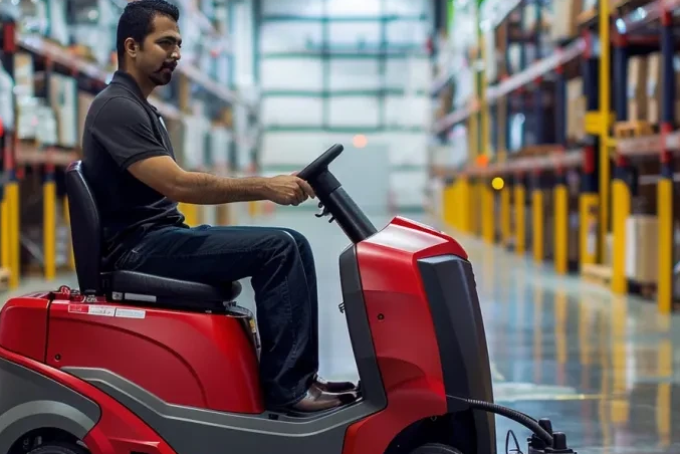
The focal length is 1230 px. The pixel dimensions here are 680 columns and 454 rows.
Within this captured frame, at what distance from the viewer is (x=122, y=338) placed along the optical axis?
11.6ft

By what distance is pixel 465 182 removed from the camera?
90.3 ft

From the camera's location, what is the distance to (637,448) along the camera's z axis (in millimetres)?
4809

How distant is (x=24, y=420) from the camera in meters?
3.52

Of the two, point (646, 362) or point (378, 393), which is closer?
point (378, 393)

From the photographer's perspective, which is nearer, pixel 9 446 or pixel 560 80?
pixel 9 446

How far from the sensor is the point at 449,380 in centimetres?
345

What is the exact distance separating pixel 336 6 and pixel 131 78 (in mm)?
39846

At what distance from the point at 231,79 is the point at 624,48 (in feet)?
75.8

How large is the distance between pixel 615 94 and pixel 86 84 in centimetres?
760

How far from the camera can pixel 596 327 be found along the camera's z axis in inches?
365

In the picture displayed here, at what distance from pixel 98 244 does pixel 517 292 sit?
916 centimetres

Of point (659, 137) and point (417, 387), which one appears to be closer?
point (417, 387)

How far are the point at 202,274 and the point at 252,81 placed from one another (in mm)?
37881

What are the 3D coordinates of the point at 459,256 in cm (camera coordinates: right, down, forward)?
(34, 8, 350)

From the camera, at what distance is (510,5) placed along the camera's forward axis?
18.7 metres

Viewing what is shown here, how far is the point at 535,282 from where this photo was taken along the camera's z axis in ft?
45.1

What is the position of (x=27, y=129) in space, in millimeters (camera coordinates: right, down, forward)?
(-3270, -1026, 12830)

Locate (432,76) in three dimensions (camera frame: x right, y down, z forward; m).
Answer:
(2.84, -4.62, 38.10)

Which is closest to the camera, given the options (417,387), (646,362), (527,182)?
(417,387)

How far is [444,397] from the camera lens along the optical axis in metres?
3.44

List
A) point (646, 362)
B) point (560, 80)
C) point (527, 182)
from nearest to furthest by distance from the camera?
point (646, 362), point (560, 80), point (527, 182)

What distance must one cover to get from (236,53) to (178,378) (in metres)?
38.4
